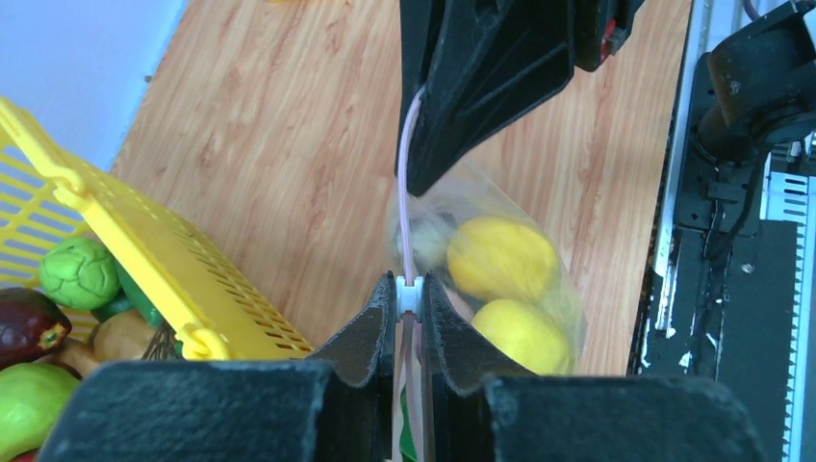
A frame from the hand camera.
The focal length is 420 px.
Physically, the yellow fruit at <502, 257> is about 6.8 centimeters in length.
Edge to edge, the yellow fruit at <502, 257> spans 4.7 centimeters.
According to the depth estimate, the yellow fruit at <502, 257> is 23.8 centimeters from the camera.
